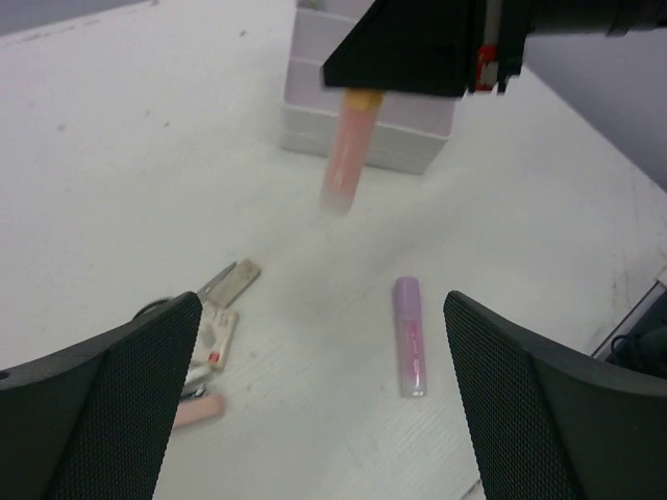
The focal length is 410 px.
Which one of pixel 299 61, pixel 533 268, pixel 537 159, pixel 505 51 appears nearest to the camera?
pixel 505 51

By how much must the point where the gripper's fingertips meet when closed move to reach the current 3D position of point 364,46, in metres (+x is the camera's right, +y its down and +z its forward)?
(0.021, -0.135, 0.067)

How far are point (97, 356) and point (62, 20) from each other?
23.83 inches

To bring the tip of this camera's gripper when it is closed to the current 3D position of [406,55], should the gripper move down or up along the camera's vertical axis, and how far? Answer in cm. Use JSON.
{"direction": "up", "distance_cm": 12.5}

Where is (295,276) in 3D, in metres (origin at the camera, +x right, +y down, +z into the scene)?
(-0.045, 0.024, 0.414)

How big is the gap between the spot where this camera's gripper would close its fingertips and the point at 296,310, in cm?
25.5

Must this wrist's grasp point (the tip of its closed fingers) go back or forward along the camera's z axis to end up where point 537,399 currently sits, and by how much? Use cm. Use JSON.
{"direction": "back", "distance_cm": 6.7}

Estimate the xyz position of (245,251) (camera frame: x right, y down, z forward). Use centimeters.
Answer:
(-9.7, -0.2, 41.7)

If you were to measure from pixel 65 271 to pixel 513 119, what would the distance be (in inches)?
23.03

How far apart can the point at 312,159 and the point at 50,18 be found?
382mm

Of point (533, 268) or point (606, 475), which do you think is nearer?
point (606, 475)

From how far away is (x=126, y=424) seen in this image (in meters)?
0.099

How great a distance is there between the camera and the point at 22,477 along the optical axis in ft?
0.225

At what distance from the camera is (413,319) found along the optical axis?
0.409 m

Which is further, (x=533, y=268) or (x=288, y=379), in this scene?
(x=533, y=268)

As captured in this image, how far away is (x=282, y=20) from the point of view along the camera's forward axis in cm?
58.2

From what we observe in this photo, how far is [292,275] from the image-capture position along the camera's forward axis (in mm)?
414

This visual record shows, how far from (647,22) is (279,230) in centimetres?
33.7

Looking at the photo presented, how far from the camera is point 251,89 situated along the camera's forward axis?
51.4 cm

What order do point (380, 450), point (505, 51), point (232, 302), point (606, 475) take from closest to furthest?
point (606, 475) < point (505, 51) < point (380, 450) < point (232, 302)

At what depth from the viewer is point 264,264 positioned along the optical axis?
41.5 centimetres

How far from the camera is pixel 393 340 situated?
405 mm

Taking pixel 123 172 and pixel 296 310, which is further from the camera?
pixel 123 172

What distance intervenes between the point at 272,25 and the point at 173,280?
1.311 ft

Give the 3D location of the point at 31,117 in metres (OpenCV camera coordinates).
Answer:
(-0.336, -0.148, 0.438)

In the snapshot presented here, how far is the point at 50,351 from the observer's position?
0.343 meters

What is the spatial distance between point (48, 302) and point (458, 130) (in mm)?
509
